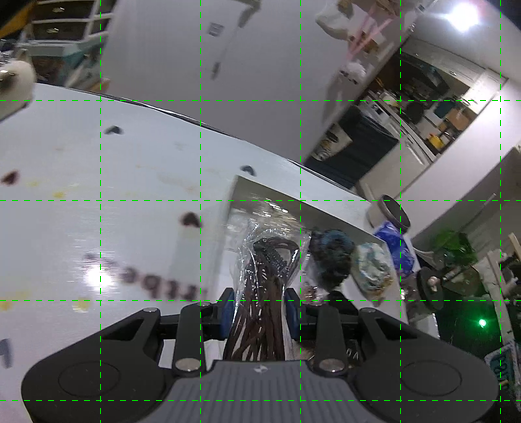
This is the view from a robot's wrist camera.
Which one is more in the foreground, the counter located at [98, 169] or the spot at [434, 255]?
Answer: counter located at [98, 169]
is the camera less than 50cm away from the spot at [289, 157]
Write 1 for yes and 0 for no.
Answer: 0
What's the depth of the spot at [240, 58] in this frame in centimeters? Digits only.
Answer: 80.1
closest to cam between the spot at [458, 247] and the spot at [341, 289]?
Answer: spot at [341, 289]
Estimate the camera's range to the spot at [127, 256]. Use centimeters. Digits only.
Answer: 24.5
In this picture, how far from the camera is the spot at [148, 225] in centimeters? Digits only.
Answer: 27.9
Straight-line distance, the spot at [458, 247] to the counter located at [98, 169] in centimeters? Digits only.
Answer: 199.2
